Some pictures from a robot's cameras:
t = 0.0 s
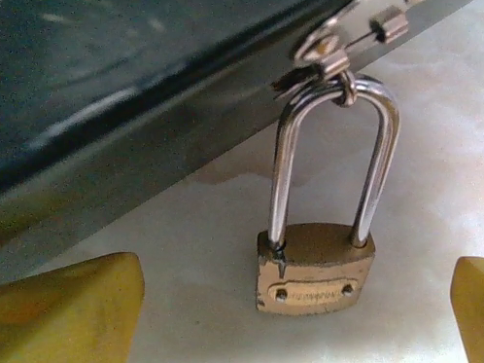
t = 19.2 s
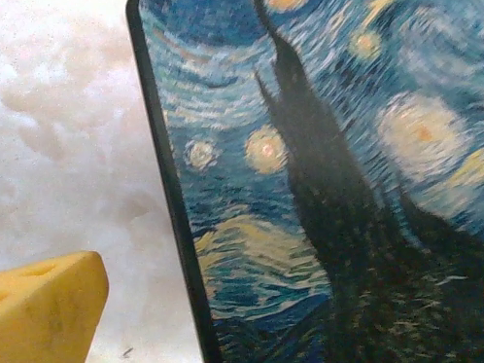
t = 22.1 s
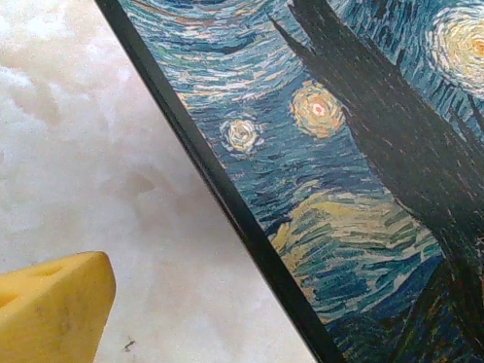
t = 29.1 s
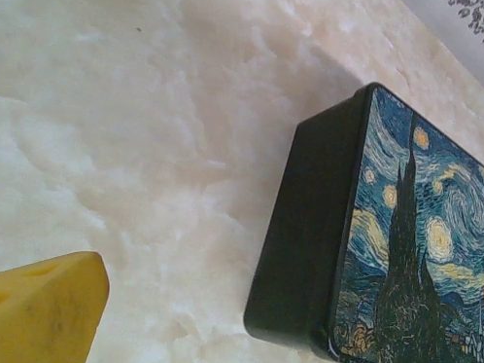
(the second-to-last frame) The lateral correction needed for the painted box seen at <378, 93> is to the right.
